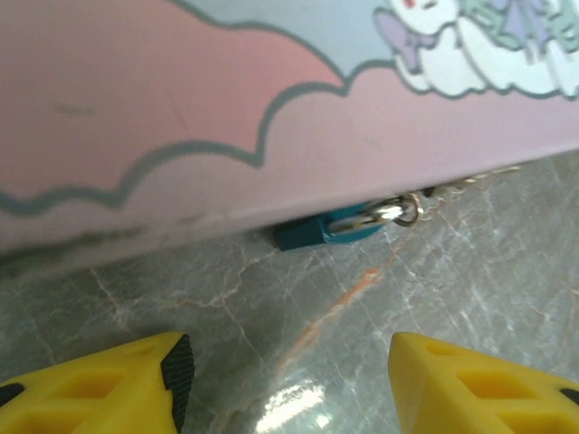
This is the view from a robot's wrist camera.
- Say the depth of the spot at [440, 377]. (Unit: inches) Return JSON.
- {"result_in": 2.6}
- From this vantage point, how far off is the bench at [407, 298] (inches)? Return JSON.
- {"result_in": 5.5}
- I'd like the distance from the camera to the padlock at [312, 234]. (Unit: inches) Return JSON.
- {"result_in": 3.8}
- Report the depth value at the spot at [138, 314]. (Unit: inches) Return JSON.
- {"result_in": 3.6}
